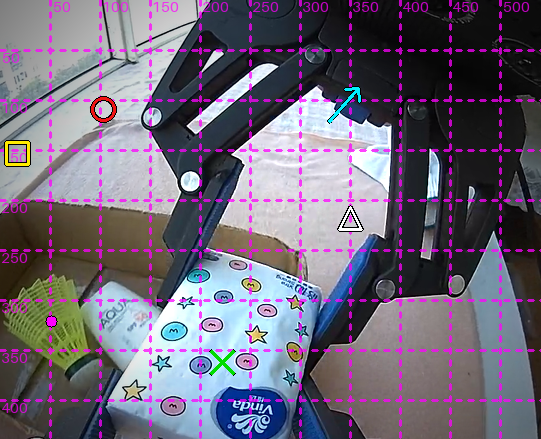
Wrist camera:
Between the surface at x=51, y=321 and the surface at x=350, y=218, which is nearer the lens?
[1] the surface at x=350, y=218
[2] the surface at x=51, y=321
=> 2
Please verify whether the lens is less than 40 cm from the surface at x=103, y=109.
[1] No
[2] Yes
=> 1
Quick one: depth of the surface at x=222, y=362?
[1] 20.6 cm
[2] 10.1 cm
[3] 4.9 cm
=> 2
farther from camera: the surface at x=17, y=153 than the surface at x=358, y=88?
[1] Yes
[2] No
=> 1
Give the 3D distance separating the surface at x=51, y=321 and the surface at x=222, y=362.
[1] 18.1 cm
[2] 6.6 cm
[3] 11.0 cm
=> 1
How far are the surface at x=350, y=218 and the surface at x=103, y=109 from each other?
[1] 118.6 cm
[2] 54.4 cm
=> 2
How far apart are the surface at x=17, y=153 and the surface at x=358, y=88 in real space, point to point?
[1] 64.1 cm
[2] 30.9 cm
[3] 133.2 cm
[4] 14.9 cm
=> 1
